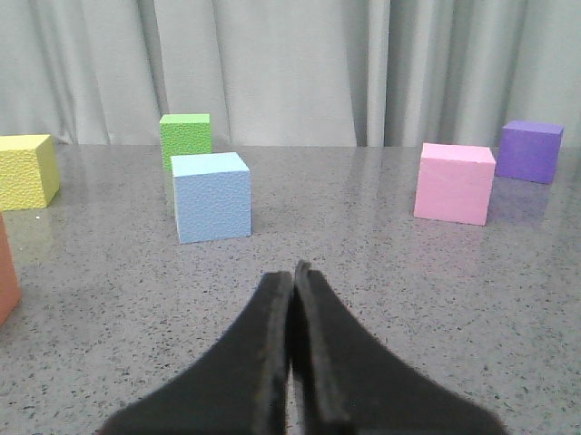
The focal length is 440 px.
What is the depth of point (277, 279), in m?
0.108
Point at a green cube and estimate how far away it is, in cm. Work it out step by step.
Position in the image: (186, 133)
Edges: (161, 142), (210, 139)
Span in pixels = sqrt((210 - 161)^2 + (142 - 139)^2) = 49 px
True span ≈ 6.0 cm
Distance = focal length * true span / span in pixels = 440 * 6.0 / 49 = 53.9 cm
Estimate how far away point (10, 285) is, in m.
0.282
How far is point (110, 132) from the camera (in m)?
0.685
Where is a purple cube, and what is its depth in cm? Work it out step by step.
Position in the image: (529, 144)
Edges: (524, 179), (533, 123)
Span in pixels = sqrt((533 - 524)^2 + (179 - 123)^2) = 57 px
True span ≈ 6.9 cm
Distance = focal length * true span / span in pixels = 440 * 6.9 / 57 = 53.3 cm
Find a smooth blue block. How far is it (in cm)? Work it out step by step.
Position in the image: (211, 181)
Edges: (174, 199), (250, 194)
Span in pixels = sqrt((250 - 174)^2 + (199 - 194)^2) = 76 px
True span ≈ 6.1 cm
Distance = focal length * true span / span in pixels = 440 * 6.1 / 76 = 35.3 cm
